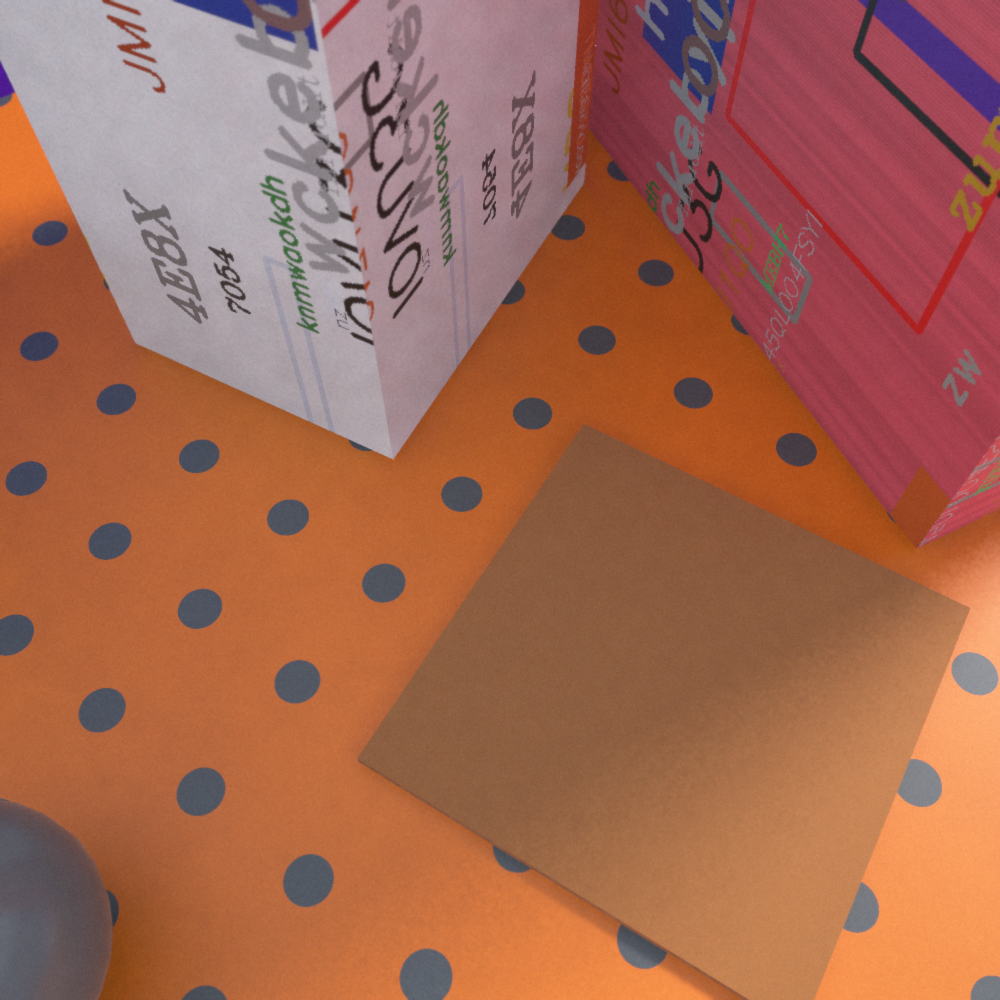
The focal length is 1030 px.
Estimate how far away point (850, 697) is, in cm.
18.7
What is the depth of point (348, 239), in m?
0.163
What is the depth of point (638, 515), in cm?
20.7
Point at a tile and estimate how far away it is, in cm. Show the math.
Position in the image: (677, 713)
Edge pixels: (456, 612), (886, 817)
Size in the image = sqrt((886 - 456)^2 + (817 - 612)^2) = 476 px
True size ≈ 8.4 cm
Depth = focal length * true size / size in the image = 1030 * 8.4 / 476 = 18.2 cm
